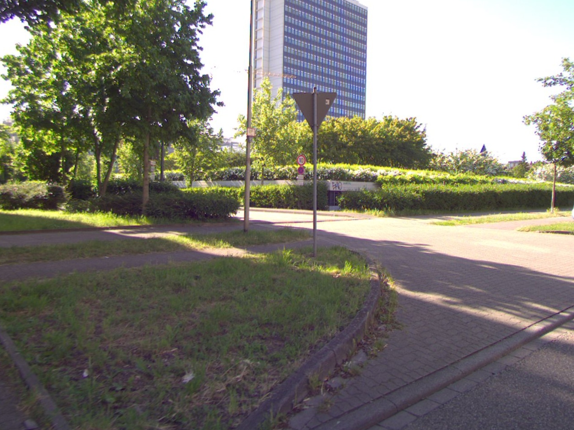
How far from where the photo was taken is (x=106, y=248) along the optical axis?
8.22 m

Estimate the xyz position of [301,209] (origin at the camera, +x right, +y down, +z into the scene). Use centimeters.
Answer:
(70, -26, 2279)

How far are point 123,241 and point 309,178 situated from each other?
19272mm

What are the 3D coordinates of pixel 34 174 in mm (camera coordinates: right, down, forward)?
(-13486, -2108, 23520)

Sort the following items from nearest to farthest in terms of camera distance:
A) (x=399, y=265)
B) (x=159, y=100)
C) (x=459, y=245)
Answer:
(x=399, y=265) → (x=459, y=245) → (x=159, y=100)

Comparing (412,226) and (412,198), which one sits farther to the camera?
(412,198)

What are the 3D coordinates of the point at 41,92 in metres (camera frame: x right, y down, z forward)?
(-9.22, -4.45, 16.43)

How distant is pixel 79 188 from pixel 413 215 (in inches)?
652

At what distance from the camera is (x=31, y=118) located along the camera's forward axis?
787 inches

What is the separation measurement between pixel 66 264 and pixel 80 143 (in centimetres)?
1441

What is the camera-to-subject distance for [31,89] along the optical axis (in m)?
16.3

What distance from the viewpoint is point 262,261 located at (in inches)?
298

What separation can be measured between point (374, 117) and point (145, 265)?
41.5 metres

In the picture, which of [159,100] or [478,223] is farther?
[478,223]

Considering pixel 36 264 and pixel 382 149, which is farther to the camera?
pixel 382 149

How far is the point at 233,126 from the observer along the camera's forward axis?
2828 centimetres

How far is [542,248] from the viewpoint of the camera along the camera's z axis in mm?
11955

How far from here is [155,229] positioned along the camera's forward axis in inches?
469

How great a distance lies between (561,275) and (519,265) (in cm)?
81

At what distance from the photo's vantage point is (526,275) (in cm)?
800

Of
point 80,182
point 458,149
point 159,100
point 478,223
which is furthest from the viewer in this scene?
point 458,149

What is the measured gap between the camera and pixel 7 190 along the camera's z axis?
1856 centimetres

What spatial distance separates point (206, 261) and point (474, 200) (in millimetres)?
23186
